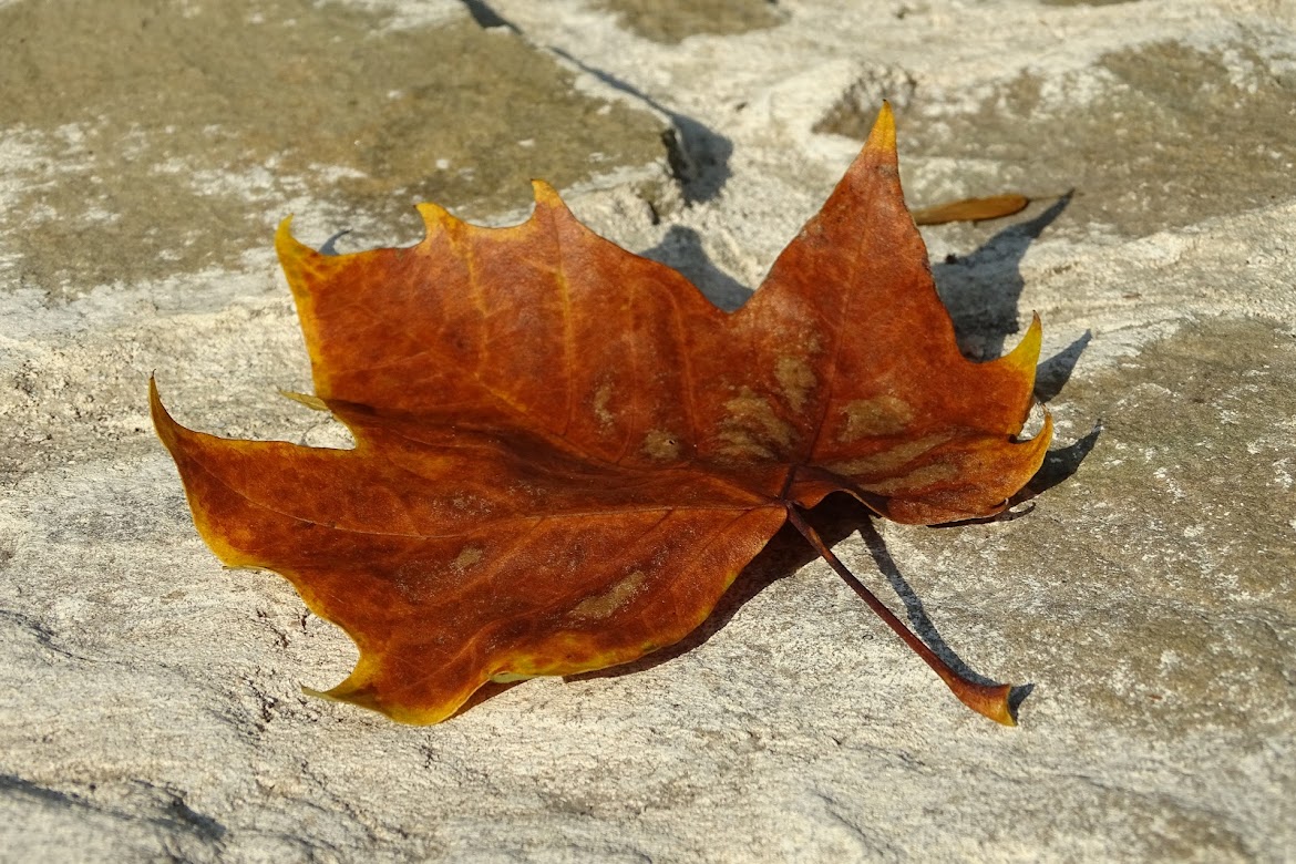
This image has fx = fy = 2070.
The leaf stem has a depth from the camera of 35 centimeters.
